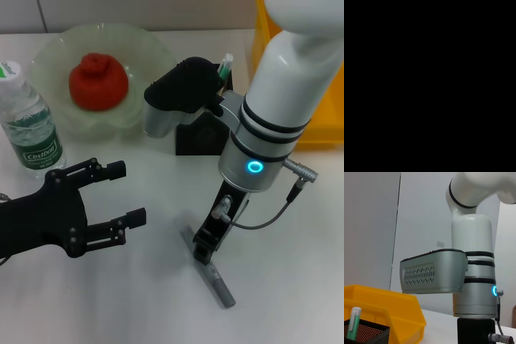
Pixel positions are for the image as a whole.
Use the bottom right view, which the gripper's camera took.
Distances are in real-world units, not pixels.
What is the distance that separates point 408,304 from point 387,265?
1.247 feet

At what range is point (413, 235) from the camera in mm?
897

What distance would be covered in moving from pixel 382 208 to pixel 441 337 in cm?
49.6

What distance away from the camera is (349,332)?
0.340 metres

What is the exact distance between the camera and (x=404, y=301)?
20.93 inches

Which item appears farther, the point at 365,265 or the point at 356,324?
the point at 365,265

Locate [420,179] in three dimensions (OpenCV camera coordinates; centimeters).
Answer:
(-3.7, -31.8, 89.2)

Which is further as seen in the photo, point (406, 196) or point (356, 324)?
point (406, 196)

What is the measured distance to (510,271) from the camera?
257.4 centimetres

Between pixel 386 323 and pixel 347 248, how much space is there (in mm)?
323

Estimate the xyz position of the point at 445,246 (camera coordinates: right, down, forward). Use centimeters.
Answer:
(6.1, -4.6, 86.1)

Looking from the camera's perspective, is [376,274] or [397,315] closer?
[397,315]

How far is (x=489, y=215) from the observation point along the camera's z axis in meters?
0.820

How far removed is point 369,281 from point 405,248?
217 mm

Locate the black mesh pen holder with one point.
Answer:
(375,335)

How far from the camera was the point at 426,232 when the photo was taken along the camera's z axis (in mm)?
882

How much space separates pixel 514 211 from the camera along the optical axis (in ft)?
8.320

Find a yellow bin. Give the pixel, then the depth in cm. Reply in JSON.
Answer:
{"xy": [379, 312], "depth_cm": 40.7}

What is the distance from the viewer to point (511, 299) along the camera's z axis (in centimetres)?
258.2
